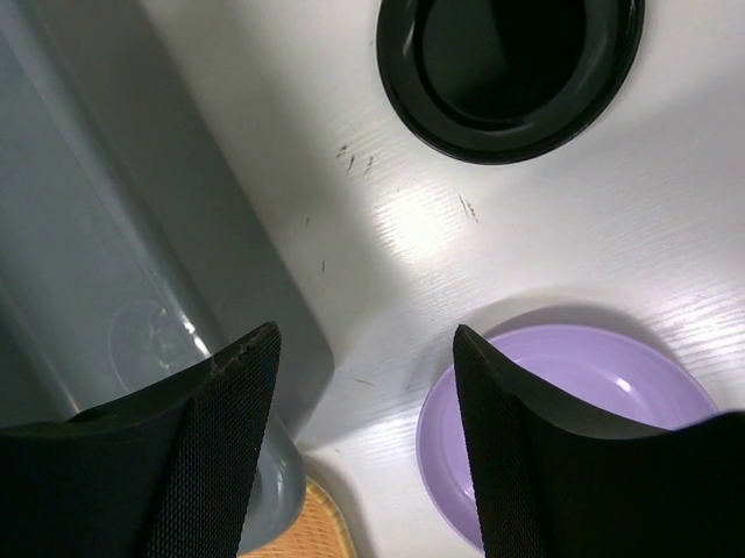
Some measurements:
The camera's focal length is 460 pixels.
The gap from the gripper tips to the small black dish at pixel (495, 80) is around 19.9 centimetres.
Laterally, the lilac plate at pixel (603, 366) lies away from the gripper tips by 14.8 centimetres to the right.
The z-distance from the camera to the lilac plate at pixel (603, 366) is 29.4 centimetres.
